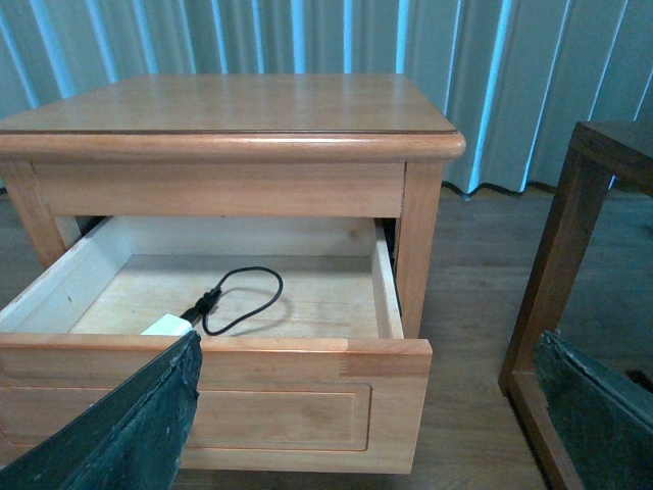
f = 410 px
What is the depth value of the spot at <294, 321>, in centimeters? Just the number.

44.9

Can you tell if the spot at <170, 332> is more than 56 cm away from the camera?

No.

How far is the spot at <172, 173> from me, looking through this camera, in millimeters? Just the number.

401

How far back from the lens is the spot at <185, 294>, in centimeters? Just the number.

49.2

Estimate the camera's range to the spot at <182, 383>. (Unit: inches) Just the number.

3.3

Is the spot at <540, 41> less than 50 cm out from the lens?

No.

